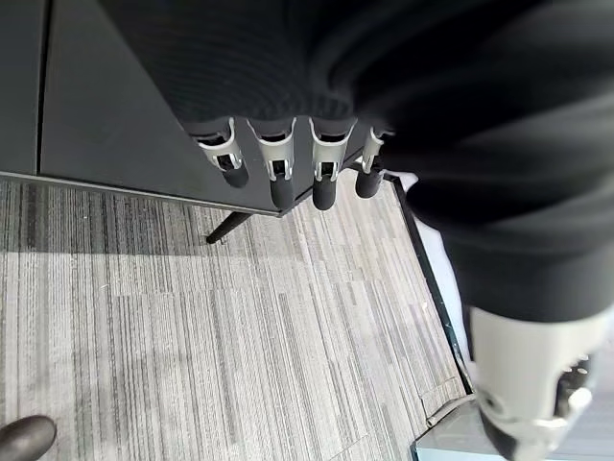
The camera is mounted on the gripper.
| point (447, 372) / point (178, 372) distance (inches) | 43.5 |
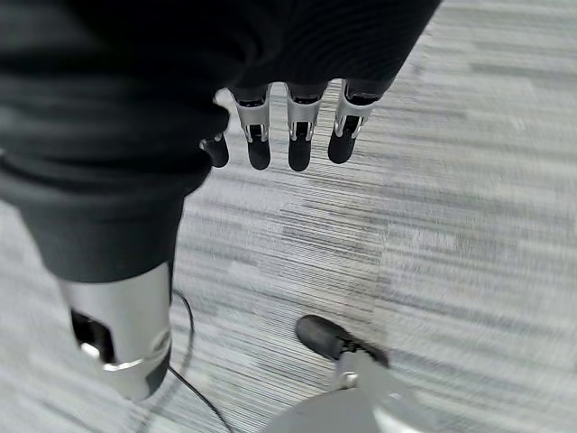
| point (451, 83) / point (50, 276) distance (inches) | 44.1 |
